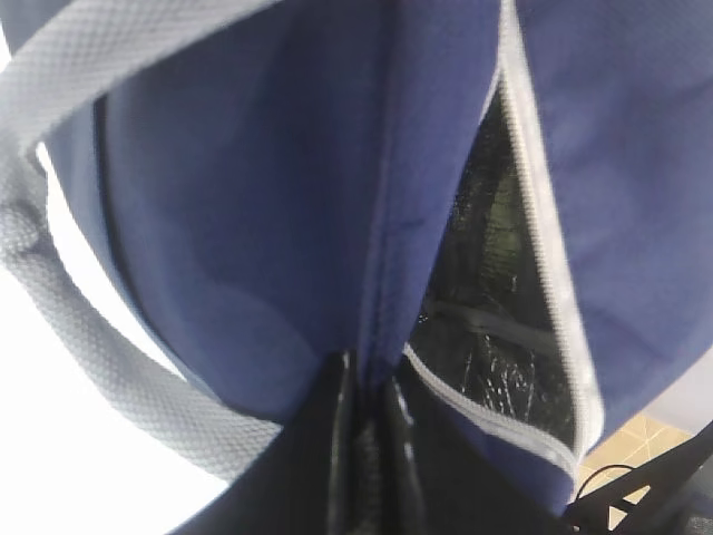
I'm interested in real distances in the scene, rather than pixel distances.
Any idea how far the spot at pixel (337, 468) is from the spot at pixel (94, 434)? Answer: 227mm
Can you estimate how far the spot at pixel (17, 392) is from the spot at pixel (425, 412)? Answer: 226mm
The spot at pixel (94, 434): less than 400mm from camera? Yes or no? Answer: yes
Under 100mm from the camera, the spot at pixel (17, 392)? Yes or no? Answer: no
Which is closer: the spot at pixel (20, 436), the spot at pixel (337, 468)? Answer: the spot at pixel (337, 468)
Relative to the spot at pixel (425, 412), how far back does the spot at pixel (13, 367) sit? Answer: 152mm
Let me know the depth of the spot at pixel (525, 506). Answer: 66mm
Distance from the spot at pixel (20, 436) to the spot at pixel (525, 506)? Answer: 251mm
